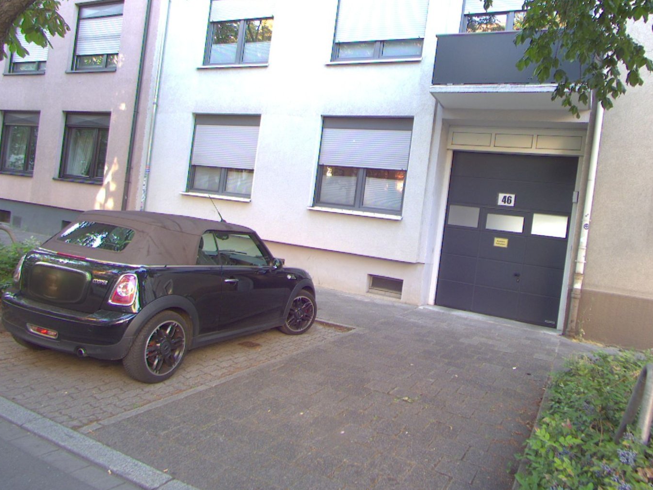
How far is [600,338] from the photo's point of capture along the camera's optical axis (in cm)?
732

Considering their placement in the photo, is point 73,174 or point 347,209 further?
point 73,174

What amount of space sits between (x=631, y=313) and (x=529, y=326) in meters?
1.70

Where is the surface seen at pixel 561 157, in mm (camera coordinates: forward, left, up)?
(8325, -4313, 1541)

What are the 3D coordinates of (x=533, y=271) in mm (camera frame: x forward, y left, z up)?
(8533, -3870, -485)

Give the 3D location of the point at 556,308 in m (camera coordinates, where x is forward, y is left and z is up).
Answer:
(8.32, -4.20, -1.11)

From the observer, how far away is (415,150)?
899cm

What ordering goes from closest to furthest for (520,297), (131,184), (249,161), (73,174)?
(520,297) → (249,161) → (131,184) → (73,174)

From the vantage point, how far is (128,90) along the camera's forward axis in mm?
13239

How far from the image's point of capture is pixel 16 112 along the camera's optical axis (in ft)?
52.6

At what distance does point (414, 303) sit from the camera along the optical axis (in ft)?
29.8

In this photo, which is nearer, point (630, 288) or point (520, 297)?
point (630, 288)

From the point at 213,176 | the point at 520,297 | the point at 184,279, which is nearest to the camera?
the point at 184,279

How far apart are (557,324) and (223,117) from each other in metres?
8.56

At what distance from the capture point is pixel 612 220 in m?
7.33

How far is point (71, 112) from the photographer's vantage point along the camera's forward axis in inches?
568

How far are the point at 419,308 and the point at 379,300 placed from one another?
84cm

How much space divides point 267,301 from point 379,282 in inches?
165

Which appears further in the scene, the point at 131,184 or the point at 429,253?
the point at 131,184

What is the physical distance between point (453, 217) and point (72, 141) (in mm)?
11825

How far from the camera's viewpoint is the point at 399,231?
9.14m

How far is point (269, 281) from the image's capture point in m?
5.76

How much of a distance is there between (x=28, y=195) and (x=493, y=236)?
13.8 metres
